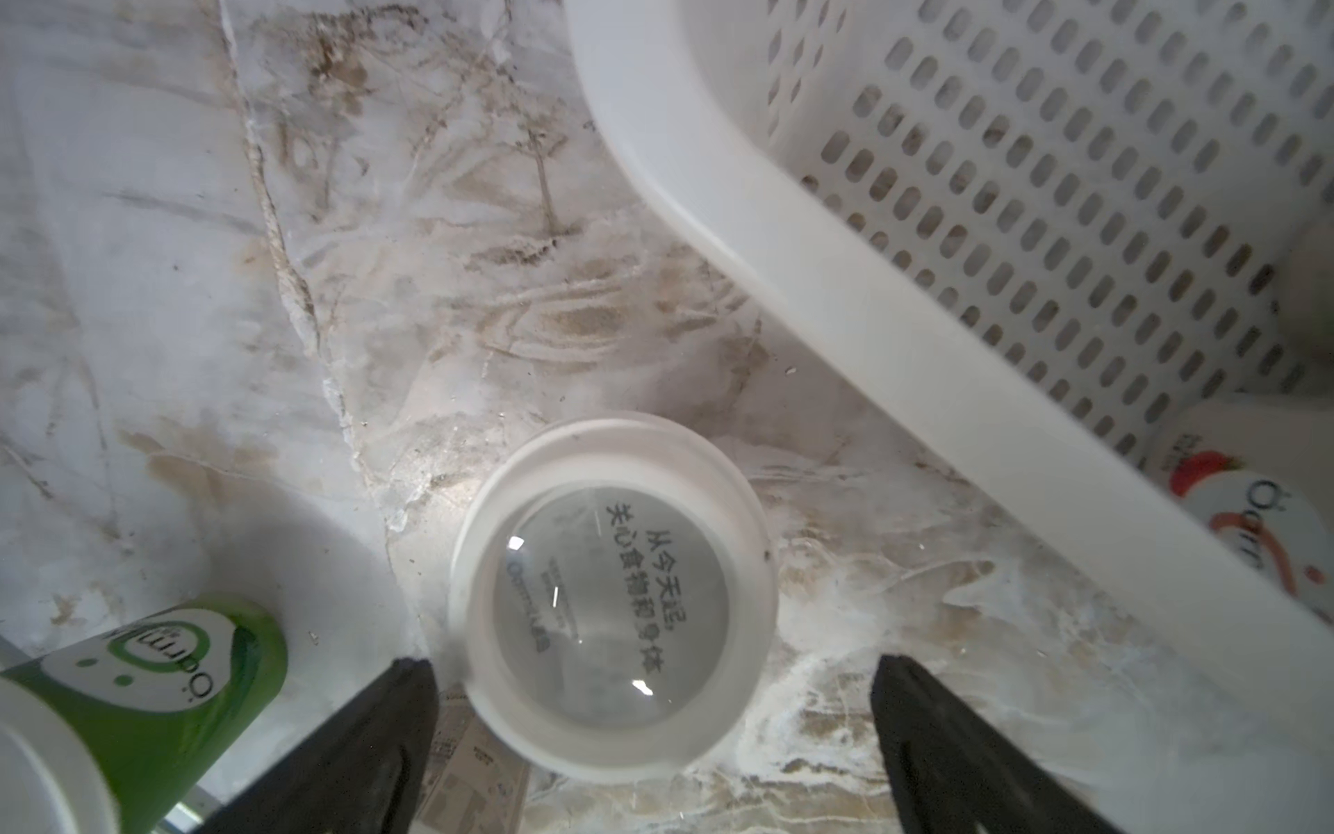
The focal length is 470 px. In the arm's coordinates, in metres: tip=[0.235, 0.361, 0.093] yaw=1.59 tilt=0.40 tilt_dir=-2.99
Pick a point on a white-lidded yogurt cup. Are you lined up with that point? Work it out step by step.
White-lidded yogurt cup: pixel (613, 598)
Spot straight below the gripper: (662, 666)
Error right in the image ≈ -0.012 m
Error up in the image ≈ 0.012 m
Image right, in the arm's axes = (cos(yaw), sin(yaw)) = (cos(1.59), sin(1.59)) = (-0.019, 1.000)
Image up, in the arm's axes = (-sin(yaw), cos(yaw)) = (-1.000, -0.019)
Move = error right × image right + error up × image up = -0.012 × (-0.019, 1.000) + 0.012 × (-1.000, -0.019) = (-0.012, -0.012) m
Goal = tip + move = (0.235, 0.361) + (-0.012, -0.012) = (0.223, 0.349) m
Distance to move = √((-0.012)² + (-0.012)²) = 0.017 m
Lined up (within 0.02 m)? 0.017 < 0.02, so yes
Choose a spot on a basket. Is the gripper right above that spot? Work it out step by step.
Basket: pixel (868, 326)
Spot straight below the gripper: (662, 666)
Error right in the image ≈ 0.027 m
Error up in the image ≈ 0.063 m
Image right, in the arm's axes = (cos(yaw), sin(yaw)) = (cos(1.59), sin(1.59)) = (-0.019, 1.000)
Image up, in the arm's axes = (-sin(yaw), cos(yaw)) = (-1.000, -0.019)
Move = error right × image right + error up × image up = 0.027 × (-0.019, 1.000) + 0.063 × (-1.000, -0.019) = (-0.064, 0.026) m
Goal = tip + move = (0.235, 0.361) + (-0.064, 0.026) = (0.171, 0.387) m
Distance to move = √((-0.064)² + 0.026²) = 0.069 m
Lined up (within 0.02 m)? 0.069 ≥ 0.02, so no
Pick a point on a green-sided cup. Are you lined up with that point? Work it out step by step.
Green-sided cup: pixel (151, 685)
Spot straight below the gripper: (662, 666)
Error right in the image ≈ -0.149 m
Error up in the image ≈ -0.025 m
Image right, in the arm's axes = (cos(yaw), sin(yaw)) = (cos(1.59), sin(1.59)) = (-0.019, 1.000)
Image up, in the arm's axes = (-sin(yaw), cos(yaw)) = (-1.000, -0.019)
Move = error right × image right + error up × image up = -0.149 × (-0.019, 1.000) + (-0.025) × (-1.000, -0.019) = (0.028, -0.149) m
Goal = tip + move = (0.235, 0.361) + (0.028, -0.149) = (0.263, 0.212) m
Distance to move = √(0.028² + (-0.149)²) = 0.152 m
Lined up (within 0.02 m)? 0.152 ≥ 0.02, so no
